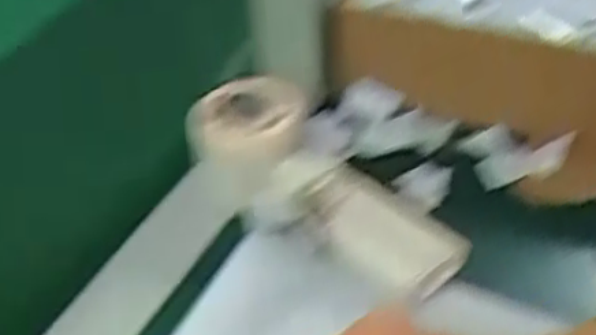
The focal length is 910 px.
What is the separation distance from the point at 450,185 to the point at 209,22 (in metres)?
0.425

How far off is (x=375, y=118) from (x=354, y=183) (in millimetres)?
88

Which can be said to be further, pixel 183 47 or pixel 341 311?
pixel 183 47

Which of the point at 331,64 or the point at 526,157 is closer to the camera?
the point at 526,157

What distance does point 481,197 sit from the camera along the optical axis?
0.525m

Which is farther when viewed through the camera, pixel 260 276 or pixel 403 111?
pixel 403 111

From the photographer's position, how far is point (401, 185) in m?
0.529

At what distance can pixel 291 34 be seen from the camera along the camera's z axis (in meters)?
0.740

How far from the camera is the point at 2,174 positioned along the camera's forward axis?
0.739m

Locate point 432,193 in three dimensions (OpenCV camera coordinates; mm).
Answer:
(77, 15, 523)

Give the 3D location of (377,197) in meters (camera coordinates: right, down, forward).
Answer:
(0.044, 0.016, 0.498)

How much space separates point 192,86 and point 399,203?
53.0cm

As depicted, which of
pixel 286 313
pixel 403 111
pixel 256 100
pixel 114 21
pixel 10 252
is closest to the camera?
pixel 286 313

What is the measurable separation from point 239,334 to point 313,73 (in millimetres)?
205

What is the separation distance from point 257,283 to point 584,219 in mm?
194

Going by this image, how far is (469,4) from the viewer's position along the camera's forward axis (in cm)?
55.0

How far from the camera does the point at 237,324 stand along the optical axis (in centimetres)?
44.3

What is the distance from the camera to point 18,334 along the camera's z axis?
38.19 inches

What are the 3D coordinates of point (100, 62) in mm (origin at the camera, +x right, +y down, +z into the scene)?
(-177, -94, 829)

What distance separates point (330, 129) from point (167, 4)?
283mm

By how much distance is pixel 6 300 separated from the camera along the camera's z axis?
915 millimetres

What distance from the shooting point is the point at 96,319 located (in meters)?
0.469

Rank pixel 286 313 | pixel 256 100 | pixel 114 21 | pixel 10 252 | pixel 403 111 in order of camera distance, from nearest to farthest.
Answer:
pixel 286 313
pixel 256 100
pixel 403 111
pixel 114 21
pixel 10 252
